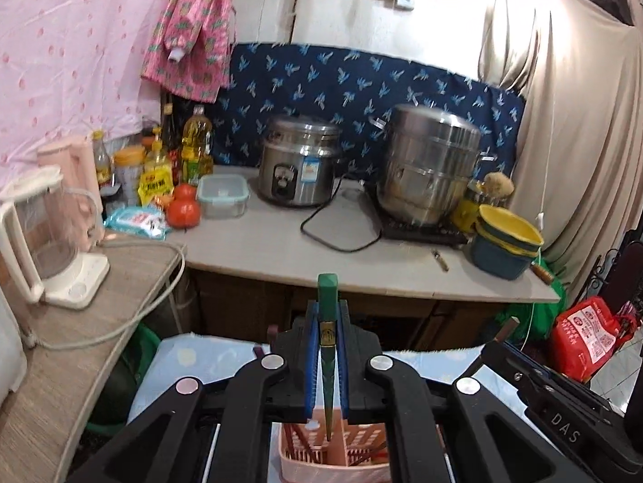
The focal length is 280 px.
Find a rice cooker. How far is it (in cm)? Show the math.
Location: (300, 163)
Edges: (291, 207), (307, 119)
Span in pixels = sqrt((307 - 291)^2 + (207 - 119)^2) = 89 px
Actual span: about 26.2 cm
Distance = focal length * actual span / span in pixels = 280 * 26.2 / 89 = 82.4 cm
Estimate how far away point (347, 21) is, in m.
0.868
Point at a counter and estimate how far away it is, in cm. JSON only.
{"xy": [327, 254], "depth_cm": 67.2}
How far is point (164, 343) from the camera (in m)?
0.403
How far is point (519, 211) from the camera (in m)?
0.933
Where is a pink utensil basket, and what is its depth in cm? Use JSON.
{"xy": [336, 472], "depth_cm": 18.6}
